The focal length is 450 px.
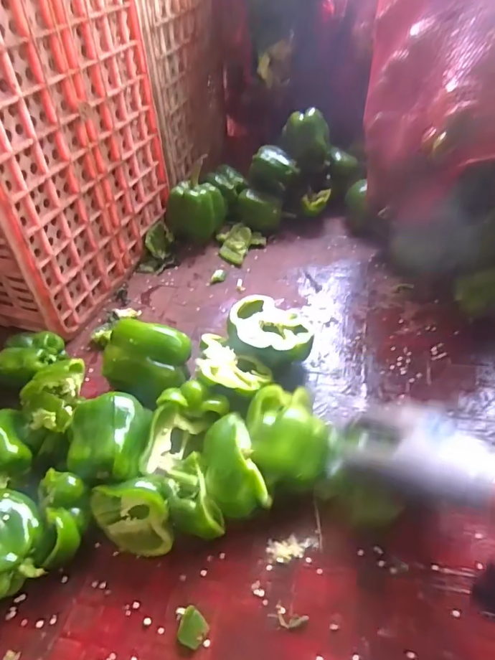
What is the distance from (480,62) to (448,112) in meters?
0.057

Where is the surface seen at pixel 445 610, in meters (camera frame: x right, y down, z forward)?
(0.165, 0.235, 0.377)

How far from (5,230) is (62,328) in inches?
6.35

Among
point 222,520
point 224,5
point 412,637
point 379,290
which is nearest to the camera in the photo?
point 412,637

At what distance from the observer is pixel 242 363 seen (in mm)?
534

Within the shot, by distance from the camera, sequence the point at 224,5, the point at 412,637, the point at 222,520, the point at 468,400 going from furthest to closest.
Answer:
the point at 224,5
the point at 468,400
the point at 222,520
the point at 412,637

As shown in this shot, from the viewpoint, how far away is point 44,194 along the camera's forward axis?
0.546 metres

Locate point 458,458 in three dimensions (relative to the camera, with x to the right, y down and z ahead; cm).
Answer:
(16.4, 10.0, 35.0)

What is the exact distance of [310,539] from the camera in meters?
0.420

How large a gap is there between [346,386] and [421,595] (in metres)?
0.233

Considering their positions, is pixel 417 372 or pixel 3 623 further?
pixel 417 372

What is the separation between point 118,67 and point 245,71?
17.01 inches

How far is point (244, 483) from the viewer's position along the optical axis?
39.9 cm

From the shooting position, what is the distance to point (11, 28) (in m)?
0.460

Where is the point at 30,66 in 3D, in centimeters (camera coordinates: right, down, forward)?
(-23.6, -28.7, 49.0)

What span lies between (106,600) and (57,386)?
0.738ft

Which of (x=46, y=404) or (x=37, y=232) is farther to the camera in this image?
(x=37, y=232)

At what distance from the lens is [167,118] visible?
81.5 centimetres

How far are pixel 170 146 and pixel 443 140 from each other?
51.3 cm

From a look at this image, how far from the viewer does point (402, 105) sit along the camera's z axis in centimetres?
59.0

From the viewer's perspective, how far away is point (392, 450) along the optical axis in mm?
387

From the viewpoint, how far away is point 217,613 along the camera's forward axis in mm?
378

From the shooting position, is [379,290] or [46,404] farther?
[379,290]
